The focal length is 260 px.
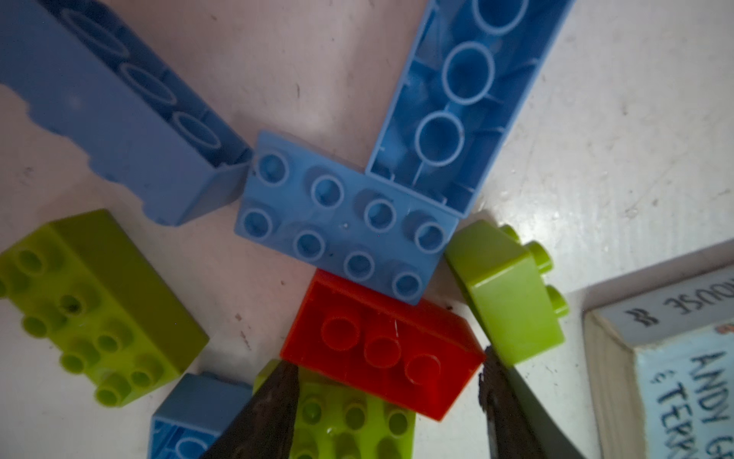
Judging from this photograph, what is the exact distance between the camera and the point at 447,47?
0.243 ft

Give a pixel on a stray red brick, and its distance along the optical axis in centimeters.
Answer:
(380, 341), 8.9 centimeters

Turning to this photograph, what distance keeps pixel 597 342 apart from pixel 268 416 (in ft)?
0.41

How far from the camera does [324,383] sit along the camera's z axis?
98 millimetres

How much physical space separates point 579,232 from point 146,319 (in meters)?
0.17

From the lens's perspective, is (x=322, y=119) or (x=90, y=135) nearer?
(x=90, y=135)

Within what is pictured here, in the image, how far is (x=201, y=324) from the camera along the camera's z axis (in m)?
0.11

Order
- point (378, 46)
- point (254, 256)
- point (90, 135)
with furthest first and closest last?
point (254, 256)
point (378, 46)
point (90, 135)

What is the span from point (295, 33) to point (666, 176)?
0.455 feet

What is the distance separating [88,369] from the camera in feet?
0.31

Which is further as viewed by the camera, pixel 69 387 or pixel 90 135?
pixel 69 387

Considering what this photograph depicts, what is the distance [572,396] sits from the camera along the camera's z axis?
0.391 ft

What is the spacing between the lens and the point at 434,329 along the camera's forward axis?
0.08 m

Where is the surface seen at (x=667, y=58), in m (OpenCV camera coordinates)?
(0.097, -0.051, 0.084)

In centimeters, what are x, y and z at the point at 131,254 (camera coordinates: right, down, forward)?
(-9.2, 1.1, 9.9)

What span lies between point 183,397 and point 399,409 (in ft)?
0.28

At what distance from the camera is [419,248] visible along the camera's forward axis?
7.6cm

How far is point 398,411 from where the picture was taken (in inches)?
3.76
